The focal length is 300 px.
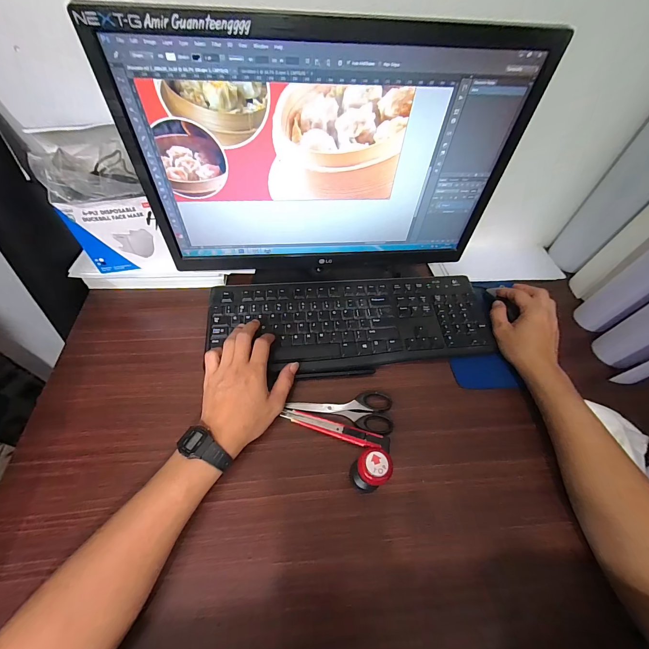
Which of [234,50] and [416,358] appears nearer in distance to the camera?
[234,50]

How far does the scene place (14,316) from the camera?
0.59 m

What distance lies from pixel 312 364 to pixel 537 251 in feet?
1.77

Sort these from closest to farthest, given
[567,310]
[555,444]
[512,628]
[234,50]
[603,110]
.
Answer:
[234,50]
[512,628]
[555,444]
[603,110]
[567,310]

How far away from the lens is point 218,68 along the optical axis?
268 mm

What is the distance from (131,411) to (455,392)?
45.3 centimetres

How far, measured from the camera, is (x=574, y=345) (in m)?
0.54

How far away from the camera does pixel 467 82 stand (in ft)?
0.98

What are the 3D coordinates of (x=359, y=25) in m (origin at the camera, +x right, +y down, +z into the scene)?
(0.030, -0.259, 0.258)

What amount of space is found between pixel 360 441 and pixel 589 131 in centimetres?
55.6

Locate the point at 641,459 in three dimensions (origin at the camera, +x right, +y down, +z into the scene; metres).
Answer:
(0.414, 0.177, 0.397)

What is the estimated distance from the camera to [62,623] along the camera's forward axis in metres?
0.23

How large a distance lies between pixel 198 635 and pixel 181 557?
0.07 meters

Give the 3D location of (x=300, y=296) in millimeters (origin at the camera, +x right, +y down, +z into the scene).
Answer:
(-40, -44, 481)

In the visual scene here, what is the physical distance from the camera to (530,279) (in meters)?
0.62

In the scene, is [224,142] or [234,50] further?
[224,142]

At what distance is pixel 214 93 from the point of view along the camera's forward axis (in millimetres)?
282

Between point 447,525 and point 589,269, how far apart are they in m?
0.52

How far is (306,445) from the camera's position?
1.251ft

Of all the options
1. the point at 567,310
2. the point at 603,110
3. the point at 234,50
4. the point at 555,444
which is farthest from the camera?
the point at 567,310

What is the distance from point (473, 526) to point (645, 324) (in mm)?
376

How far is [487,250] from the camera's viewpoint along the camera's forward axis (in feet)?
1.98

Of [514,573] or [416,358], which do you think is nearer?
[514,573]
